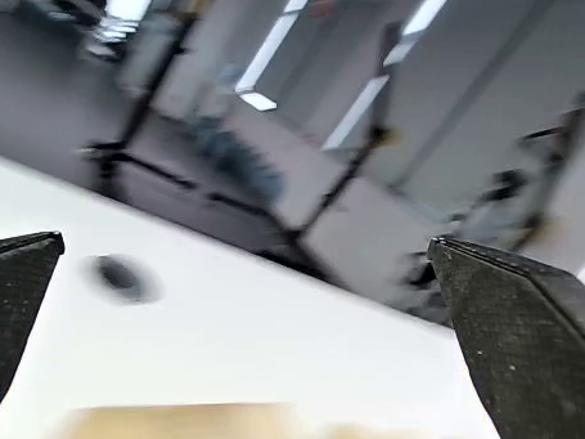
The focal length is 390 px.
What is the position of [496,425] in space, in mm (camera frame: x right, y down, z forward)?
(37, 37, 76)

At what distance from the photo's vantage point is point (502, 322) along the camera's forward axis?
7.5 cm

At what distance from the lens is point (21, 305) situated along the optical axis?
0.255ft

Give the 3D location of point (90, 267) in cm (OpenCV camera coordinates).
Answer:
(-15.6, 3.7, 28.9)

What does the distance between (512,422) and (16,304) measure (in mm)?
95

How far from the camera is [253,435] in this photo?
0.214 metres

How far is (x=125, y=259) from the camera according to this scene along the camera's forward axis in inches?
12.88

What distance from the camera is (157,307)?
301 millimetres

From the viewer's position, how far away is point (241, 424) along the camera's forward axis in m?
0.214

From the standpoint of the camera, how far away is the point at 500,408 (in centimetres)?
7.4

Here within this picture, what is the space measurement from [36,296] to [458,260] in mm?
94

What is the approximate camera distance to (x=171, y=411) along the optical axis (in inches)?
7.51

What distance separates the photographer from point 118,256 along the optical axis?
1.060ft

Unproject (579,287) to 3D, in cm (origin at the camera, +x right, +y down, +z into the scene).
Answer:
(4.5, 1.1, 6.7)
